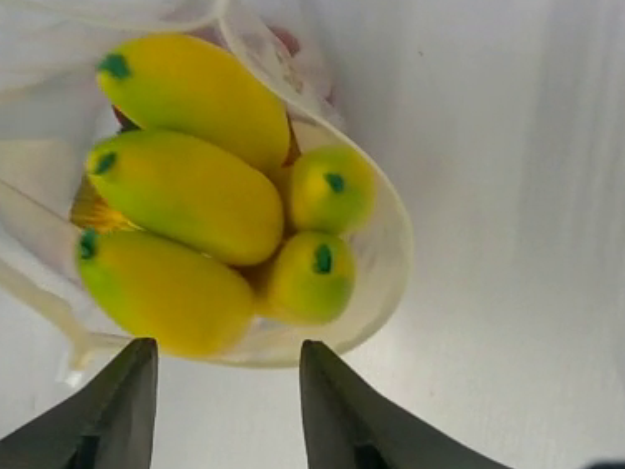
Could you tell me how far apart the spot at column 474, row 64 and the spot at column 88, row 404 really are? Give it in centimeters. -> 31.6 centimeters
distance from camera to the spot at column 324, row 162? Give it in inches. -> 8.2 inches
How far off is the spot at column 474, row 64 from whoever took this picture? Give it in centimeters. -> 36.5 centimeters
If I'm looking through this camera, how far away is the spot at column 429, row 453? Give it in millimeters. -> 85 millimeters
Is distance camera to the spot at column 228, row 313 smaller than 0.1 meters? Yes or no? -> no
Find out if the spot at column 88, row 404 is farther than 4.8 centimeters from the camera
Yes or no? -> yes
